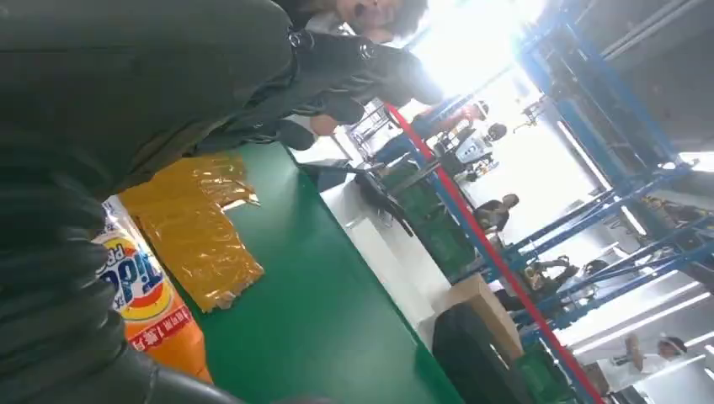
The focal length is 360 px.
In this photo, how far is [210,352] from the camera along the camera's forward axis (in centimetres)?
34.2

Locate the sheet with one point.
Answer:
(199, 227)
